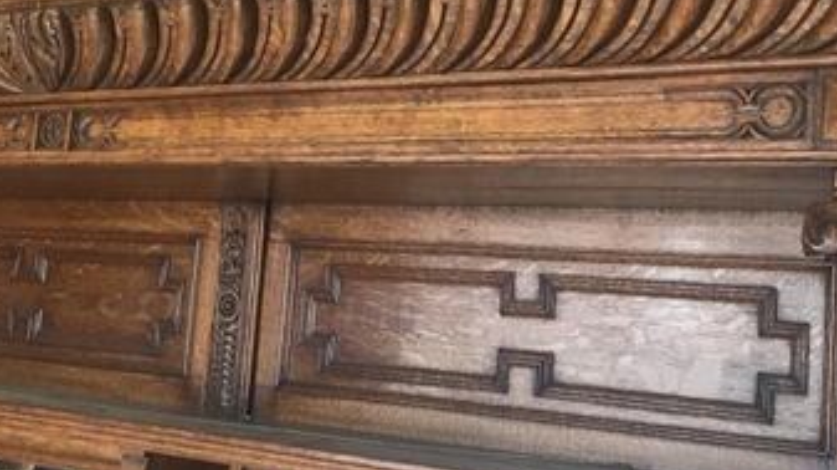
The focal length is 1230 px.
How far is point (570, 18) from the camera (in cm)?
80.2
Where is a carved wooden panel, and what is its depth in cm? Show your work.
Position in the image: (547, 334)
Edge pixels: (269, 309), (825, 364)
Apparent span = sqrt((825 - 269)**2 + (364 - 309)**2) = 559 px
Physical span ~ 46.6 cm
Depth = focal length * physical span / apparent span = 1230 * 46.6 / 559 = 102.5 cm
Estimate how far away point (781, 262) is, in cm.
95.1
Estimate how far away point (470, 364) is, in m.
1.05
